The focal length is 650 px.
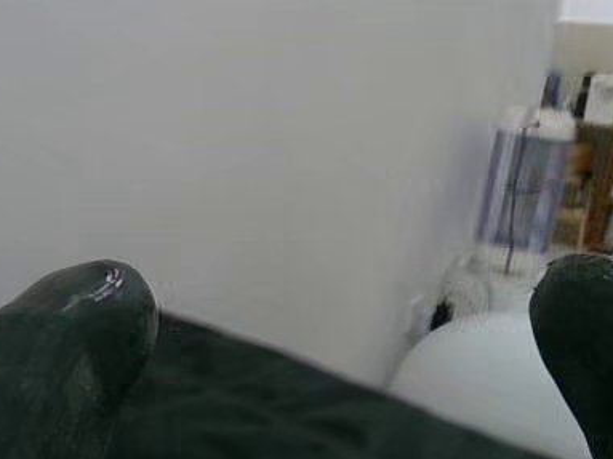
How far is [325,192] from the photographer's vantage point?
0.845 meters

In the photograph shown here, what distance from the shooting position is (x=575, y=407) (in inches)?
3.52

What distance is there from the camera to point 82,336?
0.073 metres

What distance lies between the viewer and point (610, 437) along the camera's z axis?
81 mm

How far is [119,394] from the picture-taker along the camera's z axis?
8.1 centimetres

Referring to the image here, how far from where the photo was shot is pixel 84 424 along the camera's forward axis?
7.0cm

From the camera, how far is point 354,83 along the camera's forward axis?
33.15 inches

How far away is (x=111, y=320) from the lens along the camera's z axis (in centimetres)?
7.9

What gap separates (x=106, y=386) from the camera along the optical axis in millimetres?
76
